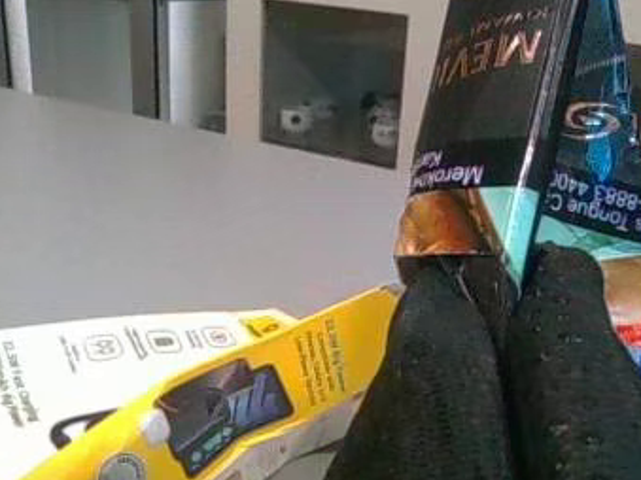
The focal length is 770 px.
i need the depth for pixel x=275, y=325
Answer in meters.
The camera is 0.347 m from pixel x=275, y=325.

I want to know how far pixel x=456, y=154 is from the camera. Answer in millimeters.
Looks like 109 mm.

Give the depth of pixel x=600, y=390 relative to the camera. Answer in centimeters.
6.5 cm or so.

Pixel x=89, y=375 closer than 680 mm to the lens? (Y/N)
Y

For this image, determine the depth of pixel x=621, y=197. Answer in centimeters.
Estimated at 11.1 cm.

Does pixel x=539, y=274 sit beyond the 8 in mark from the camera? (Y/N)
N

